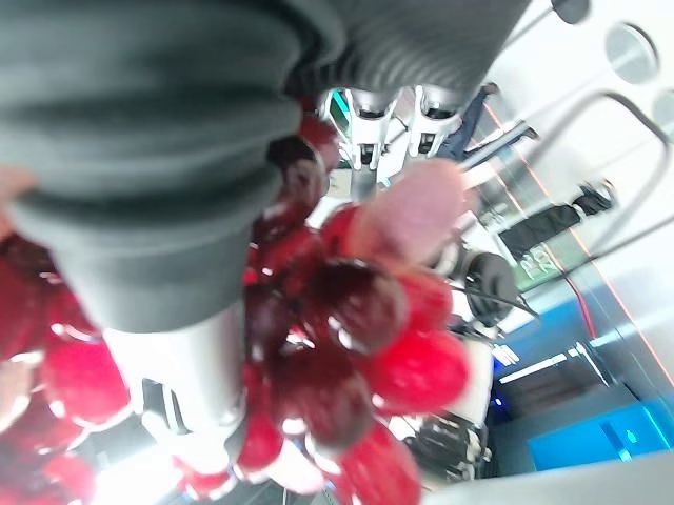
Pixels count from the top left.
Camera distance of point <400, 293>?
Approximately 9.2 cm.
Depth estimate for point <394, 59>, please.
It's about 7.1 cm away.
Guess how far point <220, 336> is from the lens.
Roughly 7.3 cm.
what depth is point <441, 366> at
Looks like 10.3 cm.
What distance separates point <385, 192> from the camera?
It's 11.0 cm away.
